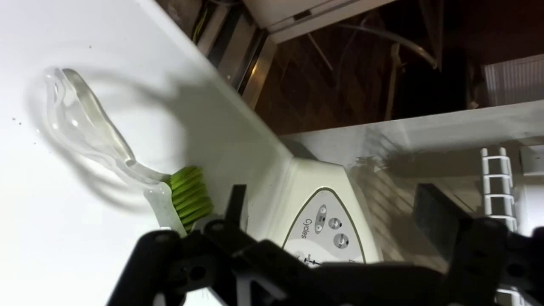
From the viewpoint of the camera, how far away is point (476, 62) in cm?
341.7

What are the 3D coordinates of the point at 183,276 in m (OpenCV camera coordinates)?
(-0.033, 0.044, 0.111)

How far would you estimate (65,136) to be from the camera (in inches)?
10.98

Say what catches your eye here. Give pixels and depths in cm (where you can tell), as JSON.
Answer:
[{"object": "green bristles", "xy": [189, 197], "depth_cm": 37.2}, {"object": "clear handle", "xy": [108, 125]}, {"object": "brush", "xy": [143, 176], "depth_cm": 33.6}]

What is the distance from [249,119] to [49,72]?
255 millimetres

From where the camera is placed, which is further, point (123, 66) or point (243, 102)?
point (243, 102)

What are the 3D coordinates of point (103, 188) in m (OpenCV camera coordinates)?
(-0.165, 0.033, 0.302)

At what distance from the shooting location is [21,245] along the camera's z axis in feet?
0.817

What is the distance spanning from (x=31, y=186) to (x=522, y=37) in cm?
409.4

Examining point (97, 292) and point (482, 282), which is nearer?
point (482, 282)

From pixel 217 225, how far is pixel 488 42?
4.102m

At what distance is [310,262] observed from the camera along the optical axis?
1.457 feet

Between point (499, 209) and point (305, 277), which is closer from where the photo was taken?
point (305, 277)

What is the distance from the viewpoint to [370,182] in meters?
0.821

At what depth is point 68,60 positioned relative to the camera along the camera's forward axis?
0.286 m

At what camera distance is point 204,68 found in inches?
16.18

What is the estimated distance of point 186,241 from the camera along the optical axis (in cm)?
11.3

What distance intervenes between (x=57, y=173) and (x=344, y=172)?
1.274 ft
